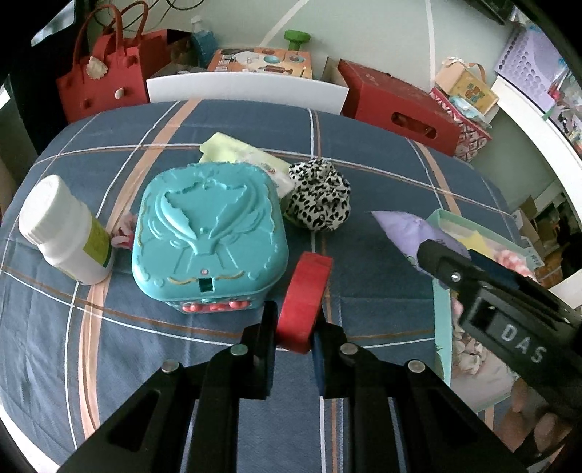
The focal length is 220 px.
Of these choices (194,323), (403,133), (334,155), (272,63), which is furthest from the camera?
(403,133)

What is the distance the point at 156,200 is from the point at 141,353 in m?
0.121

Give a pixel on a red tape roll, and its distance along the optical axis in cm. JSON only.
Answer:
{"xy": [306, 291], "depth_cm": 9.4}

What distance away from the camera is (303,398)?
5.60 inches

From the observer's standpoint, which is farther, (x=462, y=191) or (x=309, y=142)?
(x=462, y=191)

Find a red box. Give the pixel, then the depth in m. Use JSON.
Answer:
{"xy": [397, 106], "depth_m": 0.393}

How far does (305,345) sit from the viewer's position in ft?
0.305

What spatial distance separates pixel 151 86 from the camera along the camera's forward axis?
0.293 m

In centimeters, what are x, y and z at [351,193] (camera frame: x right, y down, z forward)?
(7.1, -6.6, 24.3)

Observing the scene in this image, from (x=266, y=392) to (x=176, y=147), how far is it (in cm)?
28.0

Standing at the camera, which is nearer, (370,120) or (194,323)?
(194,323)

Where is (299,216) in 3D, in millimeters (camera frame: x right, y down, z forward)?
(7, -26, 172)

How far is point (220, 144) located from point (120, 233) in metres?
0.153

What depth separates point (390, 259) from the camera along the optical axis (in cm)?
21.1

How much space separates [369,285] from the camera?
194mm

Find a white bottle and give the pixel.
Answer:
(66, 233)

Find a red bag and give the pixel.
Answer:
(106, 84)

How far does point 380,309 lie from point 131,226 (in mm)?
233

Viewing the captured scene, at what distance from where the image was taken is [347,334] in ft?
0.559

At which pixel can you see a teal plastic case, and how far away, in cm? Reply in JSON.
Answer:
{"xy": [207, 229], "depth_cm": 10.0}

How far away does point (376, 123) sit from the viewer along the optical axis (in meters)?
0.423

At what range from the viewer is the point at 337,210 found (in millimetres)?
185

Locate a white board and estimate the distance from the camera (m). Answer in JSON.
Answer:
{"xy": [247, 87], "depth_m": 0.328}
